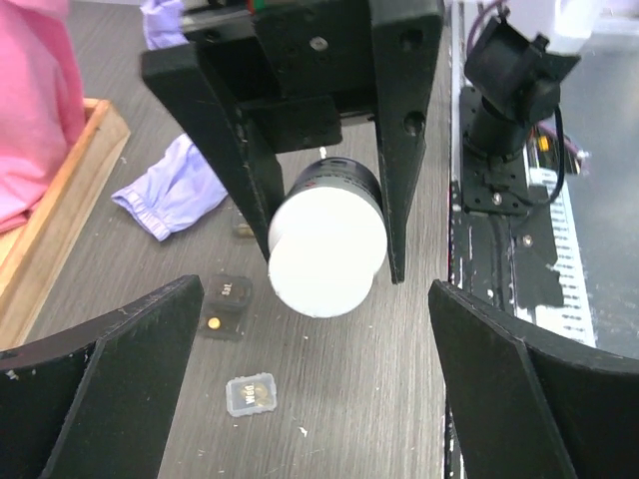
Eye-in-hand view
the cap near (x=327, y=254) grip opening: 39 mm.
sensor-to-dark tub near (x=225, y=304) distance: 359 mm.
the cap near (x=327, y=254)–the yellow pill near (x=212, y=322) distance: 260 mm.
